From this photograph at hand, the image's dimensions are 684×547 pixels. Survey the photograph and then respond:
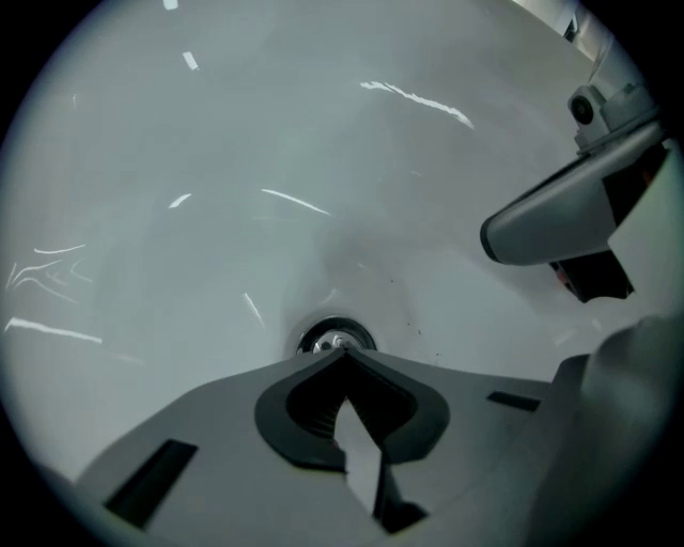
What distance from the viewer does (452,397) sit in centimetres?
4.8

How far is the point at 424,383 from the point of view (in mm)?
60

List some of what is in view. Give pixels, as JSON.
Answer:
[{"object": "drain stopper", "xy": [335, 338]}]
